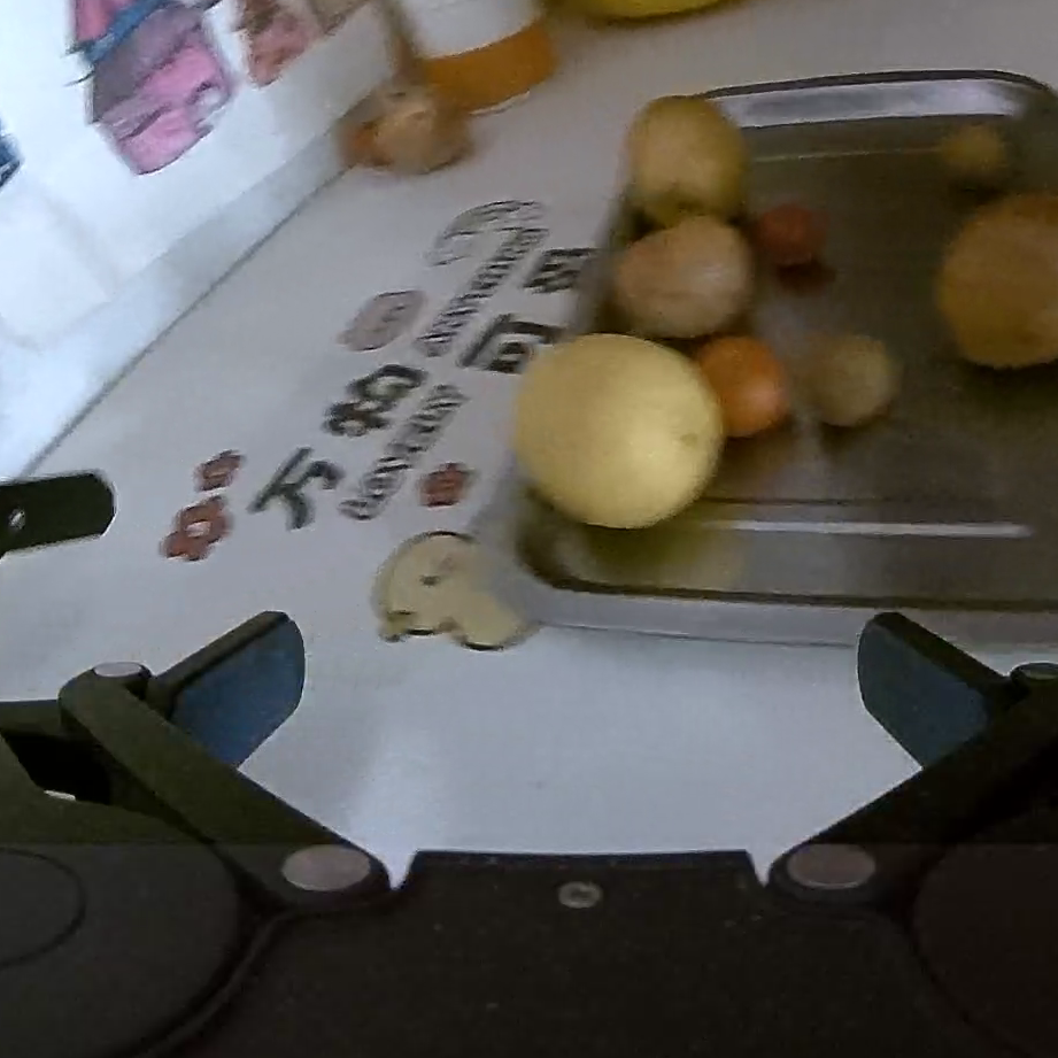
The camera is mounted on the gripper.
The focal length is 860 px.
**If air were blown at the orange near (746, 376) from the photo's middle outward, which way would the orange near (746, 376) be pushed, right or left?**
right

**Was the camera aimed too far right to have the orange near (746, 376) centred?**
no

